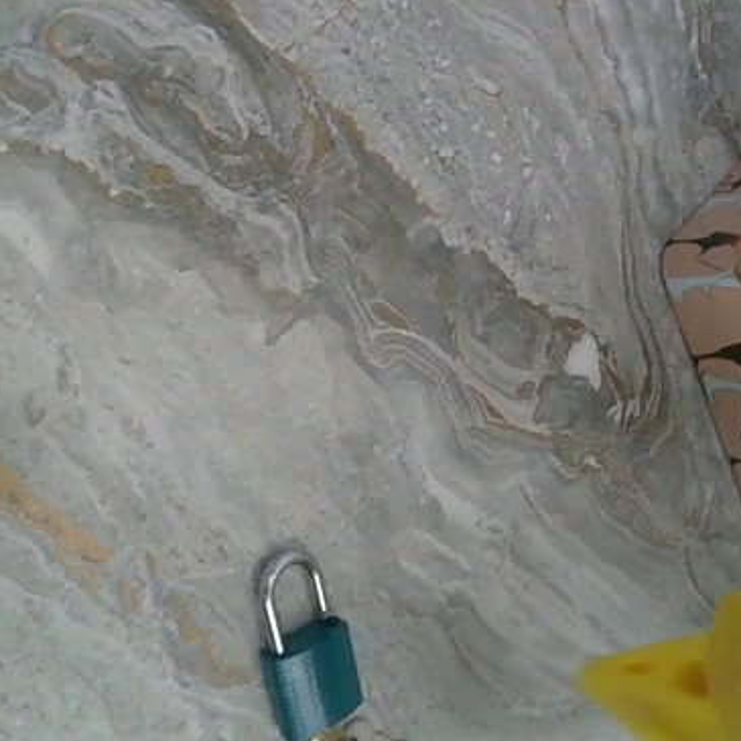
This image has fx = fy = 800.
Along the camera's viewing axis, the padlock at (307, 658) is 0.207m out.
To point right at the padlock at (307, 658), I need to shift 0.002m to the right and 0.095m down.
